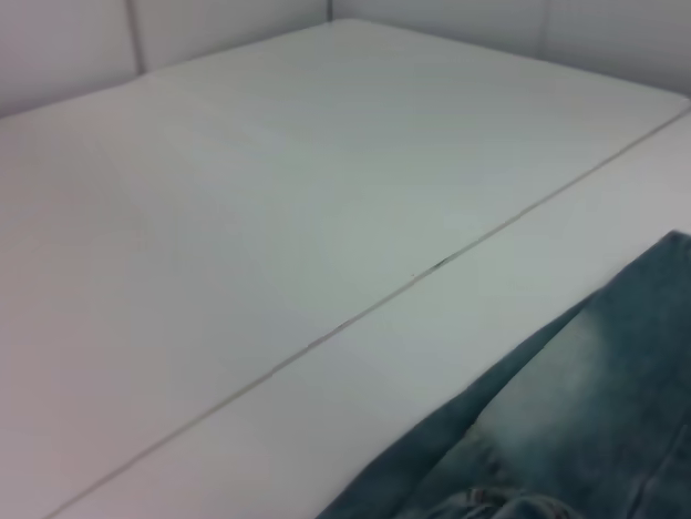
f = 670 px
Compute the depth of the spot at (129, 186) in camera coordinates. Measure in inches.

Roughly 25.9in

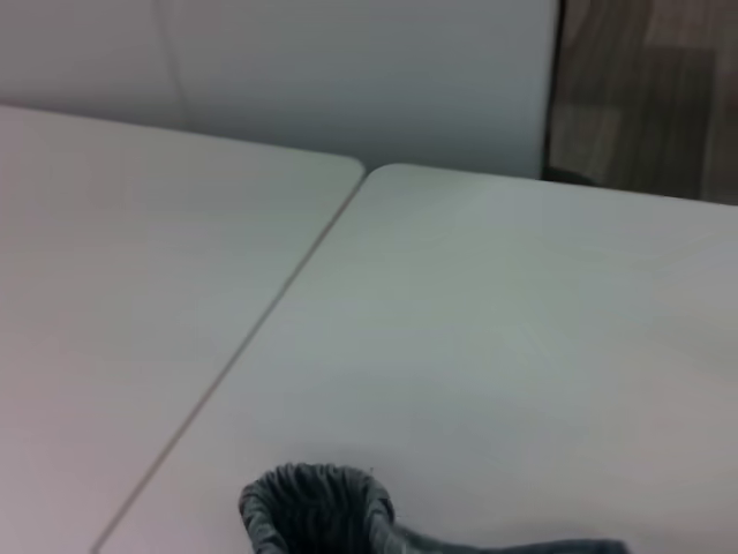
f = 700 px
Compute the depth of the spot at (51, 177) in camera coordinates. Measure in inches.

Roughly 29.1in

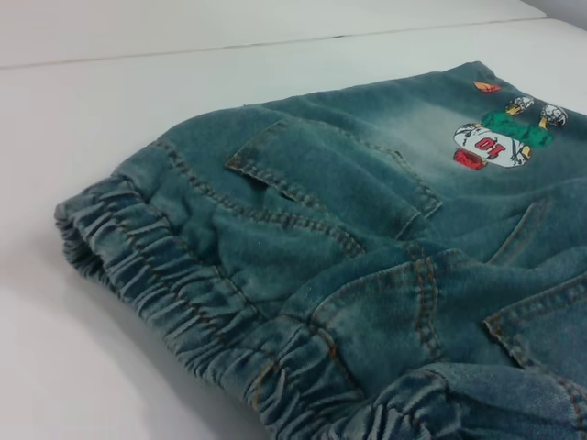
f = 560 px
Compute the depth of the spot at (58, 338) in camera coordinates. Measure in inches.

Roughly 9.3in

